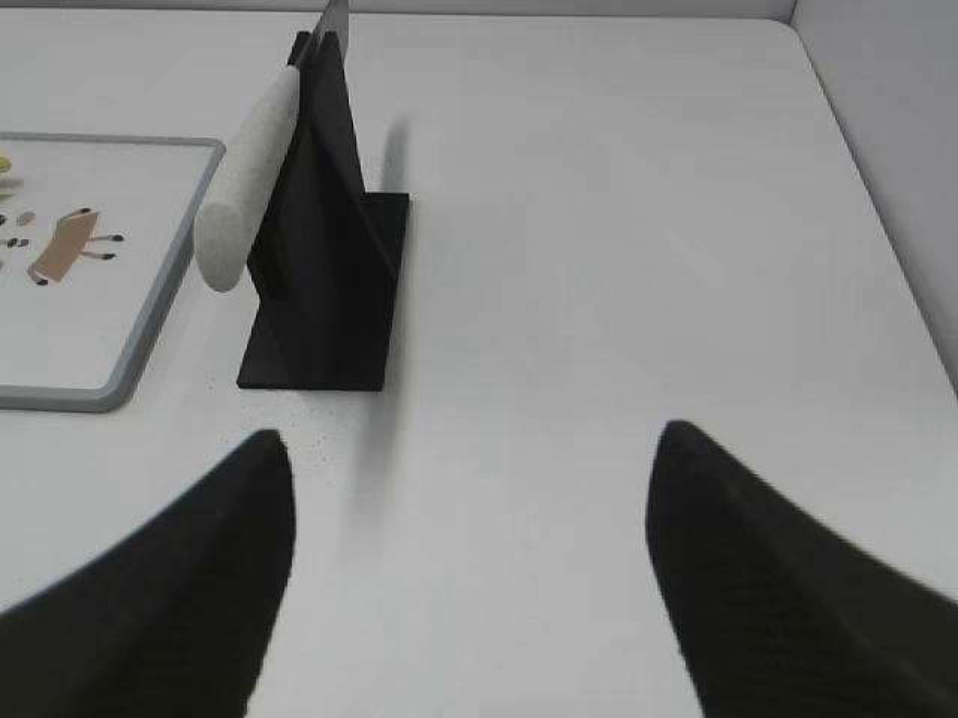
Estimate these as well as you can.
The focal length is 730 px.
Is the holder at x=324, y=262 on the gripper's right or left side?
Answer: left
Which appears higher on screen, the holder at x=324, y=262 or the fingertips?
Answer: the holder at x=324, y=262
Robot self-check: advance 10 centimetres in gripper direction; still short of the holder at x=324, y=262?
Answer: yes
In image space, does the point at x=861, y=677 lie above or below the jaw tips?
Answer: below
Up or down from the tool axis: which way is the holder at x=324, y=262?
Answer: down
